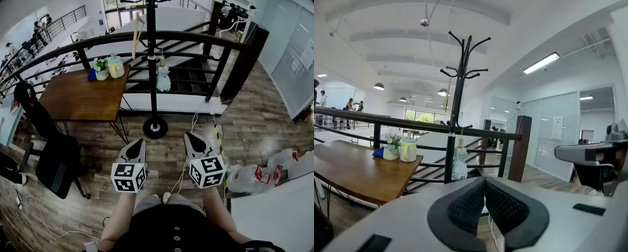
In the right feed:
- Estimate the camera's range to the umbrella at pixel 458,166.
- about 0.64 m
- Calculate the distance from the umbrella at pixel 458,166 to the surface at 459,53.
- about 4.05 m
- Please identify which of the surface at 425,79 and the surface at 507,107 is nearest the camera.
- the surface at 507,107
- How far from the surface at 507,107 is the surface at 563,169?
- about 3.07 m
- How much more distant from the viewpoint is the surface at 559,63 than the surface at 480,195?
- about 1.75 m
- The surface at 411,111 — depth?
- about 5.76 m
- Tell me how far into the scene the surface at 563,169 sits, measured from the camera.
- about 1.87 m
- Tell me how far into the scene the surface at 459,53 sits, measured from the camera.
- about 3.33 m
